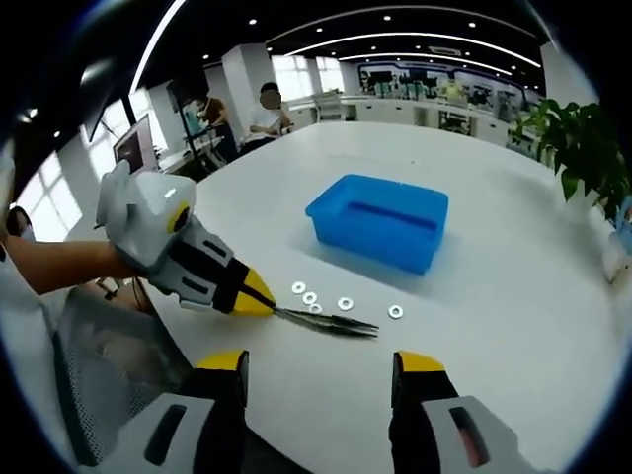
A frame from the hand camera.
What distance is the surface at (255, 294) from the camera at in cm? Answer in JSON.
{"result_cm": 20.6}
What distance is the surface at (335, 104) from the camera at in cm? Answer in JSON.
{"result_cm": 232.3}
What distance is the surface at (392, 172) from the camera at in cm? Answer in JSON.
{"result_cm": 42.8}
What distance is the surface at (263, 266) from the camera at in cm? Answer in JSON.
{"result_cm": 27.9}
